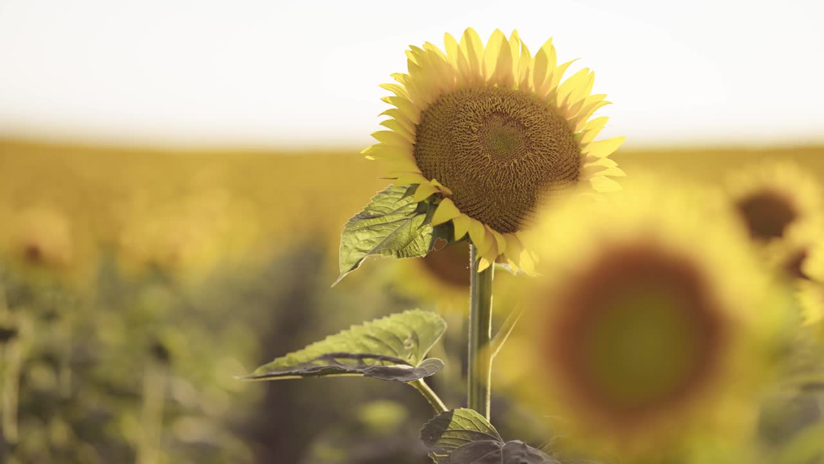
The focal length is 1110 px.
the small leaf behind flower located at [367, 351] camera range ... 99 cm.
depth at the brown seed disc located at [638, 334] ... 68 cm.
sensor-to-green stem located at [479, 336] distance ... 92 cm.
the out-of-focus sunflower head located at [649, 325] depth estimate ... 68 cm.
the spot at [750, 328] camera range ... 71 cm.
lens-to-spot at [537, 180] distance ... 93 cm.
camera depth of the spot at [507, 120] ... 96 cm.
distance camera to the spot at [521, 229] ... 92 cm.
